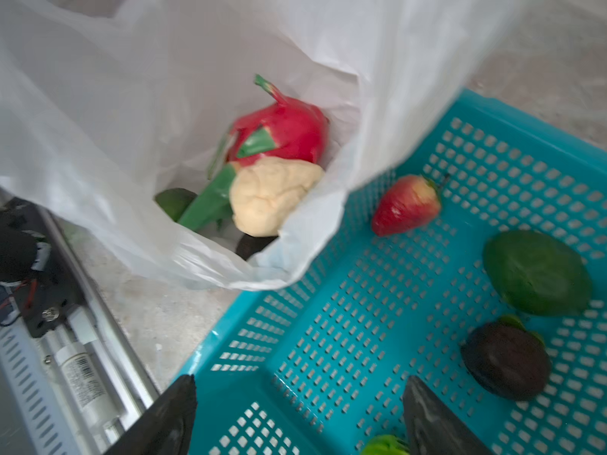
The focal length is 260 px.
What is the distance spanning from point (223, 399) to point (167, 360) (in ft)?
0.363

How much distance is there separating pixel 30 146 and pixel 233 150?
0.163 m

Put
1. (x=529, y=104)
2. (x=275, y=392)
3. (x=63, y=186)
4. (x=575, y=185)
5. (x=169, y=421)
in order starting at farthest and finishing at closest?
(x=529, y=104) > (x=275, y=392) > (x=575, y=185) > (x=63, y=186) > (x=169, y=421)

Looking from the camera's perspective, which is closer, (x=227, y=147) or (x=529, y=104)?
(x=227, y=147)

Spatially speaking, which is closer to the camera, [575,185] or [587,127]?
[575,185]

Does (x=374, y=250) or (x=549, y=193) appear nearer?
(x=549, y=193)

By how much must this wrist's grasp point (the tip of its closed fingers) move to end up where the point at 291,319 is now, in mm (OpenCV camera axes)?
(-11, 36, 174)

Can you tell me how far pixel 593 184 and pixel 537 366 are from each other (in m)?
0.139

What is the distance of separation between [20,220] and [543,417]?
25.35 inches

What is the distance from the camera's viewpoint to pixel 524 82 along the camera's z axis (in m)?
0.343

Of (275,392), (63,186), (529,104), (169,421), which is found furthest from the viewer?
(529,104)

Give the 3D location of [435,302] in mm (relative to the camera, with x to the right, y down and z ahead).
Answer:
(140, 76, 269)

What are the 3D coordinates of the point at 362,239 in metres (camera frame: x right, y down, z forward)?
(0.070, 0.014, 0.301)

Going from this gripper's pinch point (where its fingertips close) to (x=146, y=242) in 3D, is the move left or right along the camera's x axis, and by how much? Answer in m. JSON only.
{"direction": "left", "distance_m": 0.079}

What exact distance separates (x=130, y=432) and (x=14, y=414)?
1.299ft

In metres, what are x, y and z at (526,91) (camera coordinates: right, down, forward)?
(0.286, -0.162, 0.338)

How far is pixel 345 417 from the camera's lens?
245mm

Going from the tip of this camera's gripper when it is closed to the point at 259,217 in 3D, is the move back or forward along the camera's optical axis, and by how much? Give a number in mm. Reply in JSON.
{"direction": "forward", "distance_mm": 118}

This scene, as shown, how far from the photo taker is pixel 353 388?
253mm

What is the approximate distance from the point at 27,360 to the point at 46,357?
0.029 metres

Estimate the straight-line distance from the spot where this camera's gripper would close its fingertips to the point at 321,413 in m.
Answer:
0.199

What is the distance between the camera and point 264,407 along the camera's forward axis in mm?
243

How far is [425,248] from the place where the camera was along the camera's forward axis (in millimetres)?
288

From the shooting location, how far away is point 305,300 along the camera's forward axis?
270 mm

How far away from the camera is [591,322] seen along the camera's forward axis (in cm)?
21.6

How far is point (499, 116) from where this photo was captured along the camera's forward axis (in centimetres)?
21.5

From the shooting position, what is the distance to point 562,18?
14.57 inches
